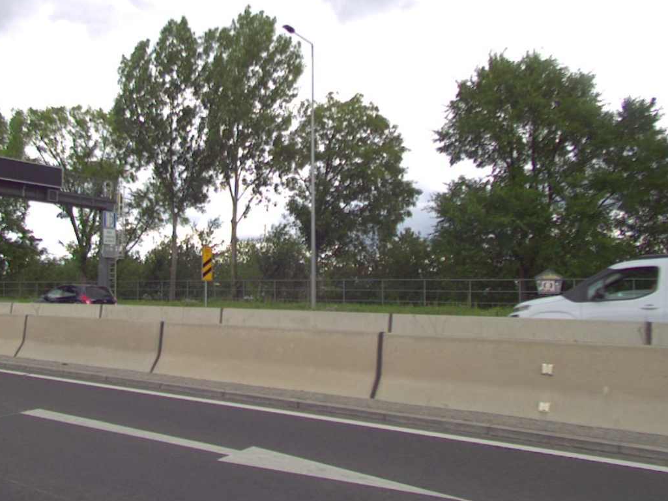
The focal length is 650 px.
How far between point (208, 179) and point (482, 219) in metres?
19.3

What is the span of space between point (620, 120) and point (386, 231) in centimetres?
1152

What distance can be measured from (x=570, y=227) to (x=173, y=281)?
27.5 meters

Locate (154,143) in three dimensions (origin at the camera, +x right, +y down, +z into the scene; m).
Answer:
(-10.32, -6.00, 36.44)

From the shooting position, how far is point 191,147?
39804 mm

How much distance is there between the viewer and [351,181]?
108ft

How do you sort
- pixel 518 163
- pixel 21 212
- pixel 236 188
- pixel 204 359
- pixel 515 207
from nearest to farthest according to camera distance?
pixel 204 359 < pixel 515 207 < pixel 518 163 < pixel 236 188 < pixel 21 212

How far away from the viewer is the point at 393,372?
7310 mm

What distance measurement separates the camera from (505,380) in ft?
22.1

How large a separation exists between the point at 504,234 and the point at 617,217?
7.80 metres

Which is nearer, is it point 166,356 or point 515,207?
point 166,356

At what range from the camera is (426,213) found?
29.0 meters

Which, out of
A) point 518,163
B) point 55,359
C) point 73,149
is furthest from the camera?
point 73,149

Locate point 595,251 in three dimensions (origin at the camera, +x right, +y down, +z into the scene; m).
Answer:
(11.02, 0.05, 30.03)

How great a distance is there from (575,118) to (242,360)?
77.8 feet

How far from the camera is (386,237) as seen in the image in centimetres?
3501

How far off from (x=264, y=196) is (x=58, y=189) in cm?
1258

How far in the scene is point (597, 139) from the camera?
94.1 ft

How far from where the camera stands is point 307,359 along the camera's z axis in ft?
25.8

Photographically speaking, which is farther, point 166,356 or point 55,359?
point 55,359

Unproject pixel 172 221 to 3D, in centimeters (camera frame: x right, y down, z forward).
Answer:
(-1187, -212, 4660)

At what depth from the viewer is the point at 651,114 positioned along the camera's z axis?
31.0 m

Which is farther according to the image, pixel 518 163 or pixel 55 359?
pixel 518 163
